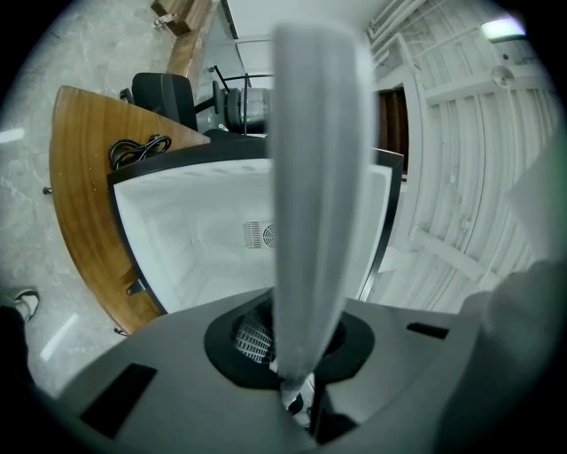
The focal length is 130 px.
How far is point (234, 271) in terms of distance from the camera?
41.0 cm

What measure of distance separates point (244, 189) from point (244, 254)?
192 mm

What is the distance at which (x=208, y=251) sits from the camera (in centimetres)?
37.4

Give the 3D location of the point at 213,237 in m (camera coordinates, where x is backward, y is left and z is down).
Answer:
(-0.360, 0.208, 0.035)

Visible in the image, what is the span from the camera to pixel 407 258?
1459mm

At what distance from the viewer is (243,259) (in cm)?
39.6

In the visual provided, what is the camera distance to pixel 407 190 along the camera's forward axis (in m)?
1.31

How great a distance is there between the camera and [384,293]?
1.74 metres

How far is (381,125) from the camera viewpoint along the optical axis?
1.47m

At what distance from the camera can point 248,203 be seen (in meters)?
0.34

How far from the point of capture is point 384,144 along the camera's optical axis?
5.114ft

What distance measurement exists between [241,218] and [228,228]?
0.05 m

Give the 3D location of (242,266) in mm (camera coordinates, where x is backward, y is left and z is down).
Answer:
(-406, 135, 132)

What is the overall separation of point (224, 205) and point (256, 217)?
0.09 meters

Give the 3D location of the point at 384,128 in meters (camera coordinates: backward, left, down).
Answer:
(-1.468, -1.512, -1.468)

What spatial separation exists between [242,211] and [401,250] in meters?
2.08

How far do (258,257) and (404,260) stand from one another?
6.860 ft
